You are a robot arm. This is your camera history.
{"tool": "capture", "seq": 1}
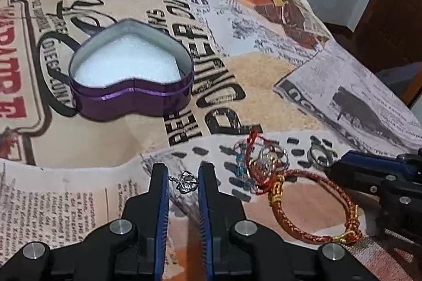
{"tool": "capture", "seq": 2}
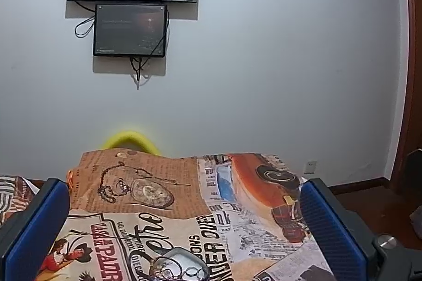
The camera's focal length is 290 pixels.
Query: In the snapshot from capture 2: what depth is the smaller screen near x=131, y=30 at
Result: 148.5 cm
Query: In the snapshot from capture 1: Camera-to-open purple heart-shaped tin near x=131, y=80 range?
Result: 20.7 cm
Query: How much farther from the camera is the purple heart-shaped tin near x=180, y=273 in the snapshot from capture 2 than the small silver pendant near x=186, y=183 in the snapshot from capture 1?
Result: 26.0 cm
